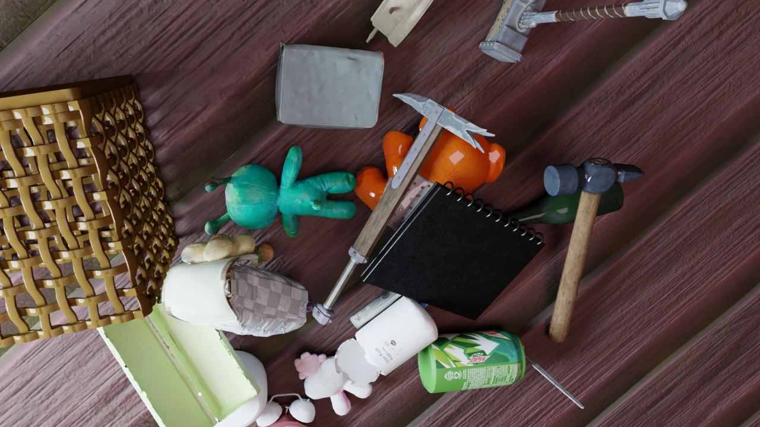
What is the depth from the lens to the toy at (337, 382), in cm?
80.5
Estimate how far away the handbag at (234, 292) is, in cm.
68.7
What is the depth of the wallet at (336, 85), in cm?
67.3
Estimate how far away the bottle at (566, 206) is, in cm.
78.8
